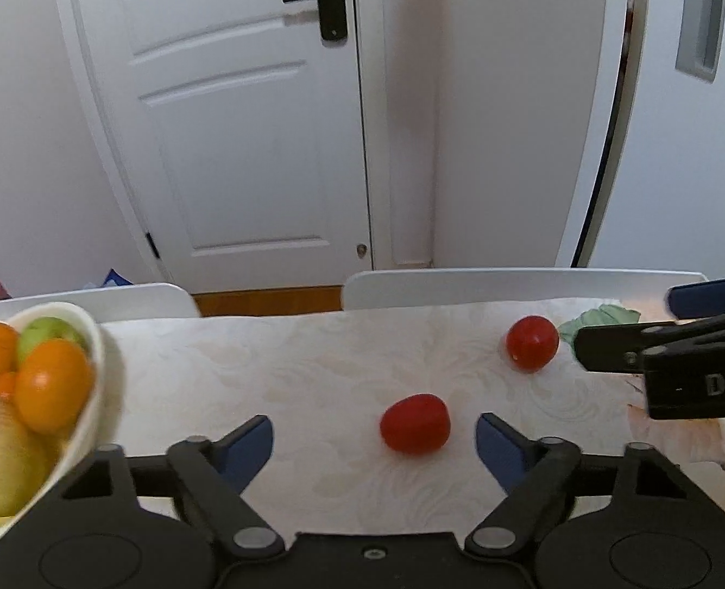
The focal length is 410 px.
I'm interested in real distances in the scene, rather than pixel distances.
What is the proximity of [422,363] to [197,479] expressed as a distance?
0.179 m

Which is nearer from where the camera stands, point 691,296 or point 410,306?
point 691,296

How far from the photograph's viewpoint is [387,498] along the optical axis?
179 millimetres

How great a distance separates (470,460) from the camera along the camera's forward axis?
0.191 m

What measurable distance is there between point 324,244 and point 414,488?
1.163 metres

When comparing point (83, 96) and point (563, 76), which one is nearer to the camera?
point (563, 76)

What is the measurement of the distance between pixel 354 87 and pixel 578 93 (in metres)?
0.824

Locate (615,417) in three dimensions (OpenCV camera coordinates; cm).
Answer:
(14.9, 7.0, 19.7)

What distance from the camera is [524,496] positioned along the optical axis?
0.223ft

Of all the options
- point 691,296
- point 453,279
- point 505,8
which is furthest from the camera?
point 505,8

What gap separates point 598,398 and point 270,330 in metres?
0.214

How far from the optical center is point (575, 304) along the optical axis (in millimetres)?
248

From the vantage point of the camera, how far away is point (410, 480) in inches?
7.32

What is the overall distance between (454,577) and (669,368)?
3.69 inches

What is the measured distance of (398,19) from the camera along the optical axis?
0.824 metres

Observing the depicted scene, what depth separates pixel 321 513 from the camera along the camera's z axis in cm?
17.5

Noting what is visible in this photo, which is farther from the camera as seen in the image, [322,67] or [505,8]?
[322,67]

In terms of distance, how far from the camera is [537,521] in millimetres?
59

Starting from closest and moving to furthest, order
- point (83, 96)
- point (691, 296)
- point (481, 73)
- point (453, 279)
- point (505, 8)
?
1. point (691, 296)
2. point (453, 279)
3. point (505, 8)
4. point (481, 73)
5. point (83, 96)

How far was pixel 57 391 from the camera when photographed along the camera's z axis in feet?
0.551

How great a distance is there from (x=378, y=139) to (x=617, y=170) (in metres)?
0.868

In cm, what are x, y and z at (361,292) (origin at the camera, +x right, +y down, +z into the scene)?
(-0.1, -0.1, 25.7)

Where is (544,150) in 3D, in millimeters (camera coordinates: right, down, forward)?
(167, -137, 333)
